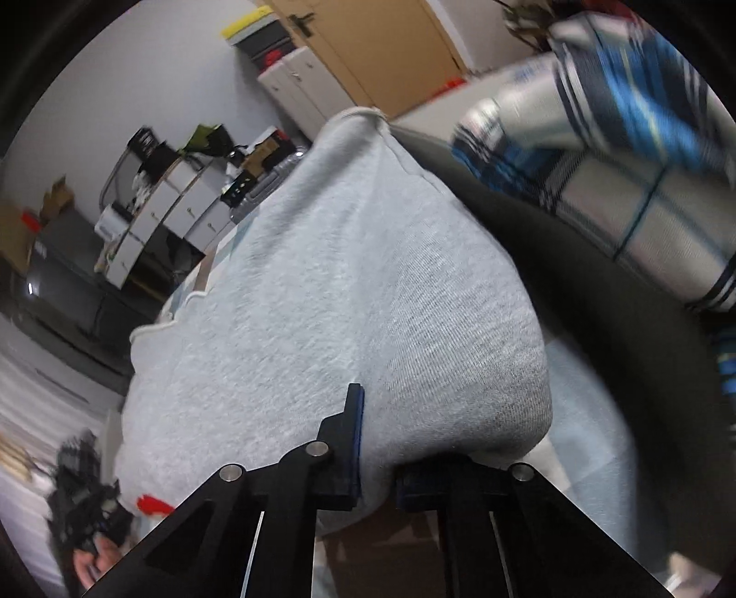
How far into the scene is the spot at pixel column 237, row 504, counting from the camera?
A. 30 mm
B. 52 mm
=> B
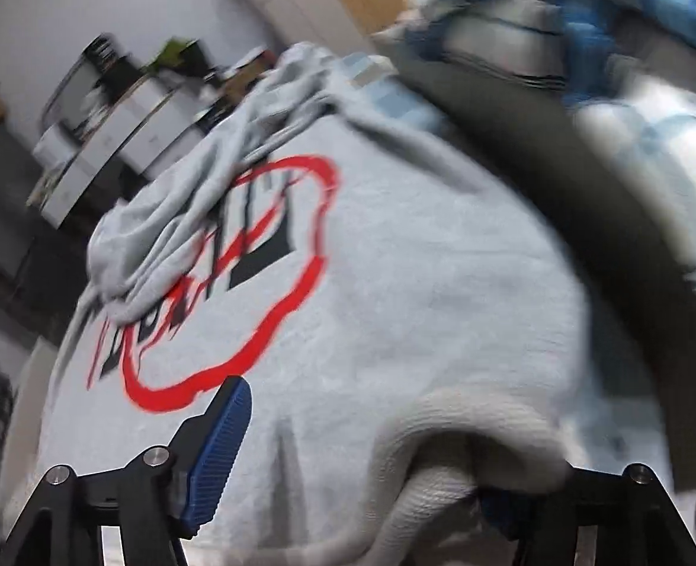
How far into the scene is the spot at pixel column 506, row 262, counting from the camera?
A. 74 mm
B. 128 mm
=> B
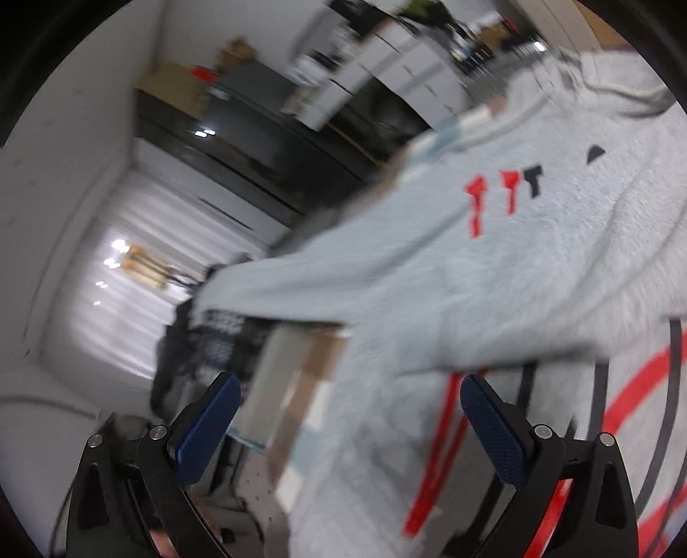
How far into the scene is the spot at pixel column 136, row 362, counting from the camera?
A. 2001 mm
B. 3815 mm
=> A
